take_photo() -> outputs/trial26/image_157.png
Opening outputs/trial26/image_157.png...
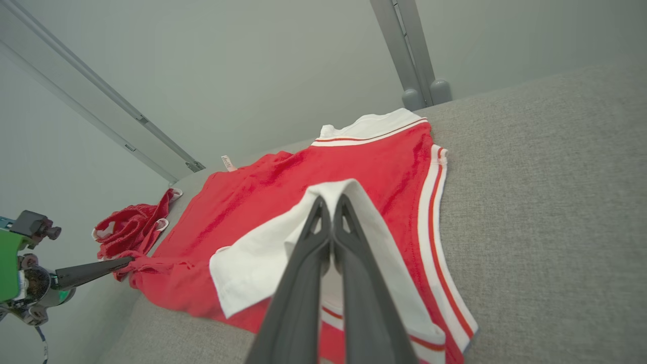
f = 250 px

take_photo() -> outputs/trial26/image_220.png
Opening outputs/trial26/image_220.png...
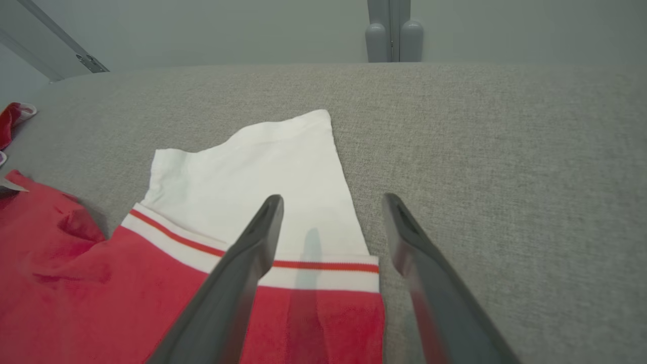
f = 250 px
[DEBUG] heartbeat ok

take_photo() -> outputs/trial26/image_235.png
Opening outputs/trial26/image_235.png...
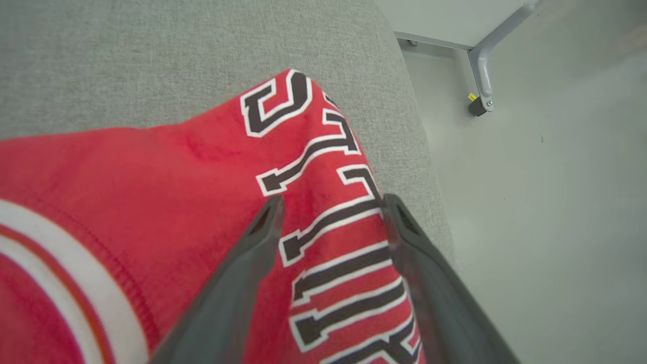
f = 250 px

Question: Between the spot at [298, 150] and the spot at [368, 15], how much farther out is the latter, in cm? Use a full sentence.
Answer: The additional distance from the camera to the spot at [368, 15], beyond the spot at [298, 150], is 7.6 cm.

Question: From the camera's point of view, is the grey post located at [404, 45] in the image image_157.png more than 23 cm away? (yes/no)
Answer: yes

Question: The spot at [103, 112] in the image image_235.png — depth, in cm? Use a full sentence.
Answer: The spot at [103, 112] in the image image_235.png sits 10.8 cm from the camera.

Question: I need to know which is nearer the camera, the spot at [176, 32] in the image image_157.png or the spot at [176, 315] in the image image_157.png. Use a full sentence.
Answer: Out of the spot at [176, 32] in the image image_157.png and the spot at [176, 315] in the image image_157.png, closest to the camera is the spot at [176, 315] in the image image_157.png.

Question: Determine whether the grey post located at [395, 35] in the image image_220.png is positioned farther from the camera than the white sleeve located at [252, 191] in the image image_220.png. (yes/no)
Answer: yes

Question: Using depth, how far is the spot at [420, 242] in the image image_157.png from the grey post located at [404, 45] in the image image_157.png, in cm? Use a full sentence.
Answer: The spot at [420, 242] in the image image_157.png and the grey post located at [404, 45] in the image image_157.png sit about 46.8 cm from each other.

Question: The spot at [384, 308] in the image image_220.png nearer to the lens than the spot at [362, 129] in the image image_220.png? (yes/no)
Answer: yes

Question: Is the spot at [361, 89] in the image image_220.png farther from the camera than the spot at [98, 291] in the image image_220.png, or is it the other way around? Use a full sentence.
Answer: Comparing the spot at [361, 89] in the image image_220.png with the spot at [98, 291] in the image image_220.png, the object at greater depth is the spot at [361, 89] in the image image_220.png.

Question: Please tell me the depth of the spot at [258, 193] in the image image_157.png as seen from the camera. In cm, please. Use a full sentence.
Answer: From the lens, the spot at [258, 193] in the image image_157.png is about 34.5 cm away.

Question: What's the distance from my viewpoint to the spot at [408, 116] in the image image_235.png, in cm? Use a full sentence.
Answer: In camera coordinates, the spot at [408, 116] in the image image_235.png has a depth of 18.7 cm.

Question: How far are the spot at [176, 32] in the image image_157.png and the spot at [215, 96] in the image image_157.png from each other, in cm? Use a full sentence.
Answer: As the crow flies, the spot at [176, 32] in the image image_157.png to the spot at [215, 96] in the image image_157.png is 19.1 cm.

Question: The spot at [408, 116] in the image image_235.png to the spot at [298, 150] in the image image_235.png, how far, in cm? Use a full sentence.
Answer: The segment joining the spot at [408, 116] in the image image_235.png and the spot at [298, 150] in the image image_235.png has a length of 10.7 cm.

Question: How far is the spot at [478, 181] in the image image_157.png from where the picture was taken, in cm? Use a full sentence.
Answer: The camera's distance to the spot at [478, 181] in the image image_157.png comes out to 19.5 cm.

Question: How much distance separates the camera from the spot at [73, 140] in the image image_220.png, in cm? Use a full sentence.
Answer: The spot at [73, 140] in the image image_220.png is at a depth of 25.9 cm.

